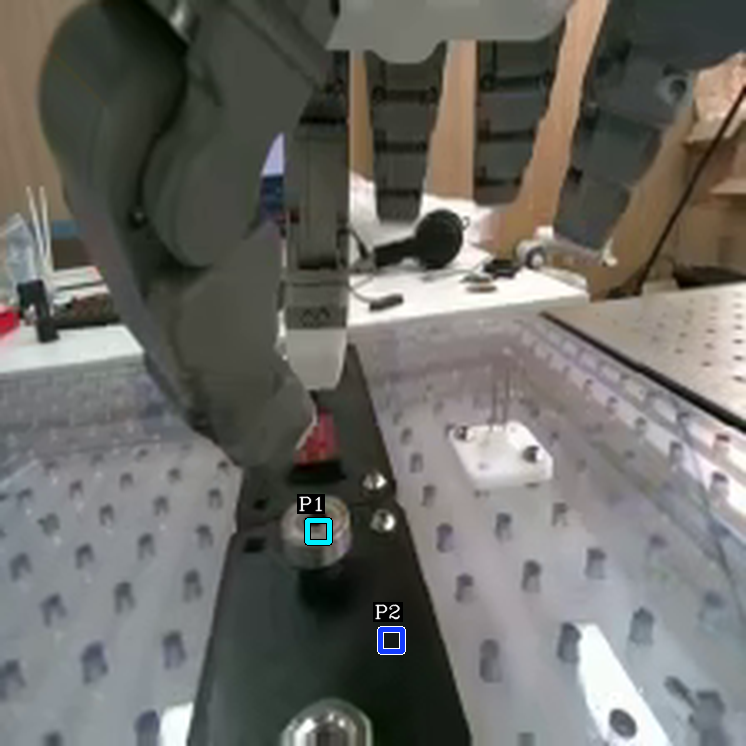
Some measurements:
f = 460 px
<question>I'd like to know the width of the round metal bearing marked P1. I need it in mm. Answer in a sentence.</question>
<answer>The round metal bearing marked P1 measures 23 mm across.</answer>
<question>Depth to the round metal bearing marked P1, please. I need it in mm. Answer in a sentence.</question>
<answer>The distance from the camera to the round metal bearing marked P1 is 147 mm.</answer>
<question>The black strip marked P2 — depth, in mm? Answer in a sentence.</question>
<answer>The black strip marked P2 sits 132 mm from the camera.</answer>
